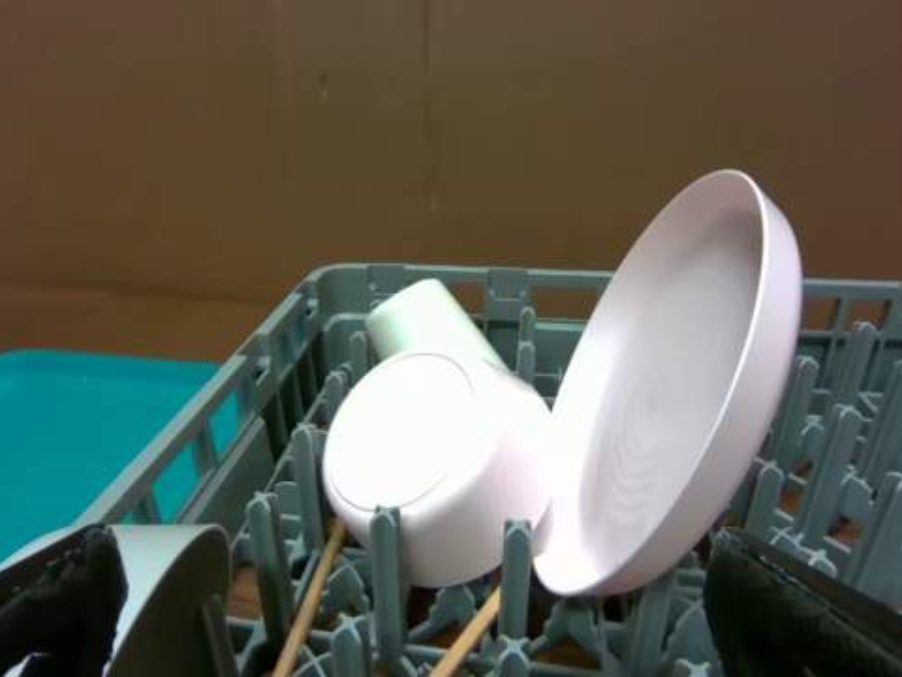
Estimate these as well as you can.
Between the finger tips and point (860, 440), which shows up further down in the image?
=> In the image, the finger tips appear further down.
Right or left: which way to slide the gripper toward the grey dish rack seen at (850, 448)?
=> Should be right.
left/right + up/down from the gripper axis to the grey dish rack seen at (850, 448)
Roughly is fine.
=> Move the gripper 22 centimetres right and 11 centimetres down.
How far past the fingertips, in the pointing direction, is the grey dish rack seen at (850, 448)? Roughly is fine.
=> Around 18 centimetres to go.
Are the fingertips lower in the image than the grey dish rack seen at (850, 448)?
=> Yes.
